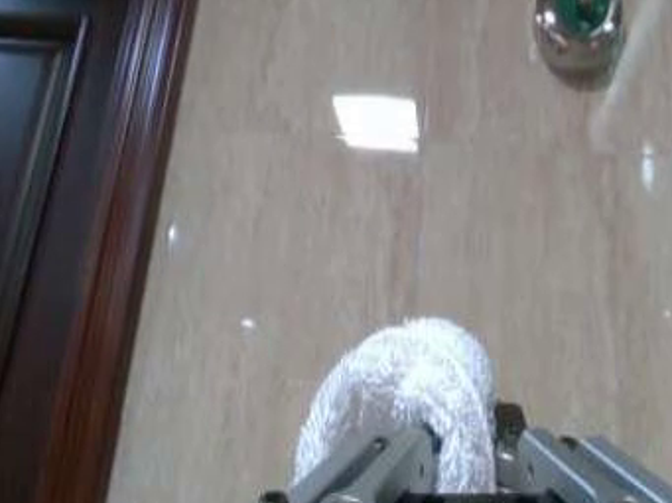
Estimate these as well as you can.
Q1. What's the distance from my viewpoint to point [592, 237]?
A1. approximately 53.9cm

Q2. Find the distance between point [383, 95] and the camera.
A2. approximately 60.9cm

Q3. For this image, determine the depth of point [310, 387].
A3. approximately 54.4cm

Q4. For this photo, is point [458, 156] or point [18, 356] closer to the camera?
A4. point [458, 156]

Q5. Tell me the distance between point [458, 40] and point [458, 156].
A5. approximately 9.7cm

